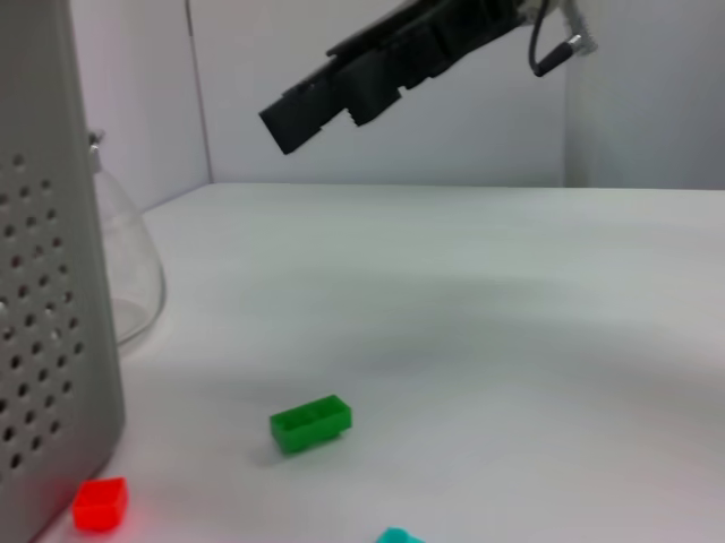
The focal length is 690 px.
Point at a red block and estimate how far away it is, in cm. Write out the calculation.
Position in the image: (101, 505)
Endpoints: (73, 505), (127, 505)
Size in the image = 127 - 73 = 54 px
Real size ≈ 1.9 cm
Depth = focal length · real size / size in the image = 690 · 1.9 / 54 = 24.3 cm
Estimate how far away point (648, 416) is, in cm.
29.5
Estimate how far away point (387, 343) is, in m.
0.378
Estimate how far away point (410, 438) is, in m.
0.291
